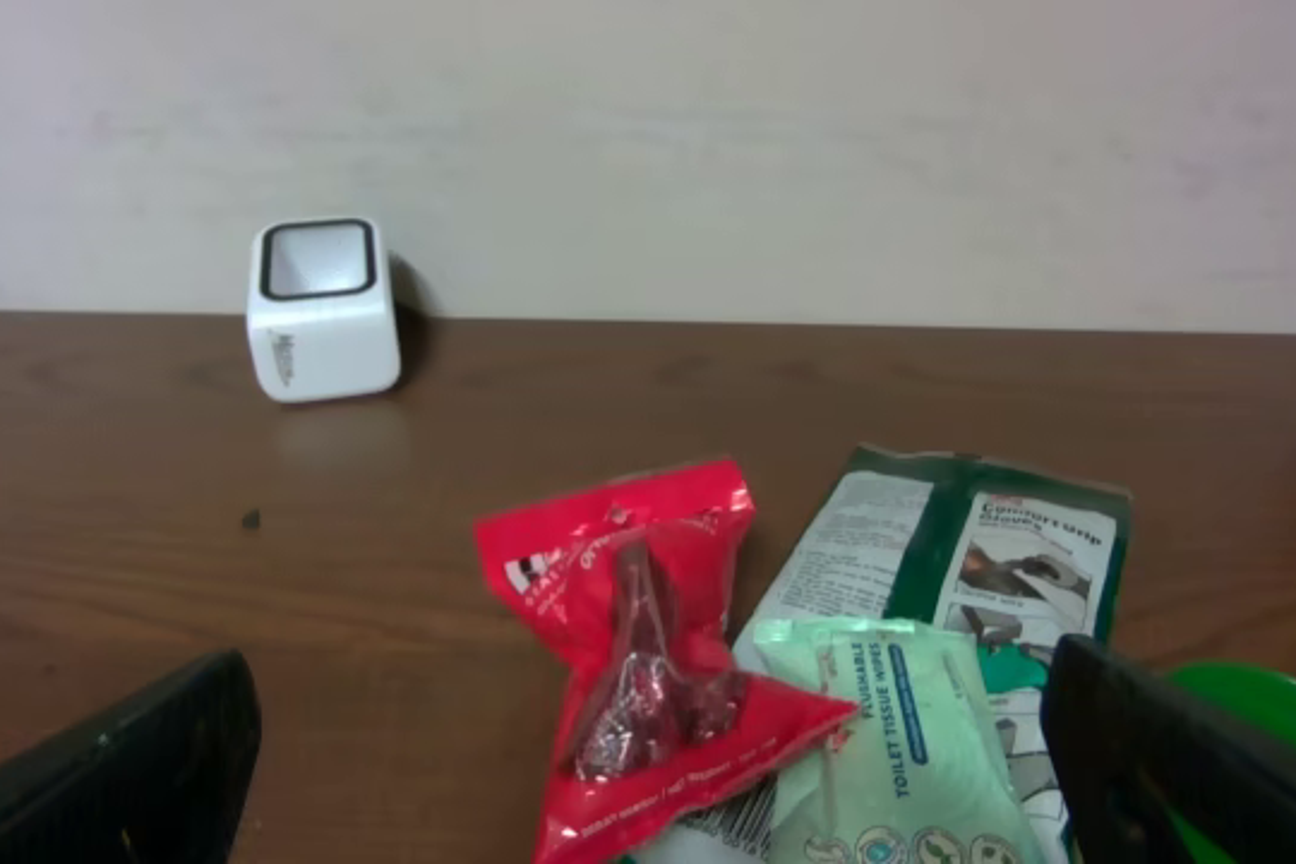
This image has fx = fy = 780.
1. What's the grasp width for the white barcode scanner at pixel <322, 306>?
To fit around the white barcode scanner at pixel <322, 306>, the fingers should spread 8.8 centimetres.
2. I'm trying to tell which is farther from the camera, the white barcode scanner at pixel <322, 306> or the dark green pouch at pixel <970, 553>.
Of the white barcode scanner at pixel <322, 306> and the dark green pouch at pixel <970, 553>, the more distant from the viewpoint is the white barcode scanner.
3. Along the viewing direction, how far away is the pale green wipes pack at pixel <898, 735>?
The picture puts the pale green wipes pack at pixel <898, 735> at a depth of 23.8 centimetres.
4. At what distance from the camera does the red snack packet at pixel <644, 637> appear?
Relative to the camera, the red snack packet at pixel <644, 637> sits at a depth of 24.9 centimetres.
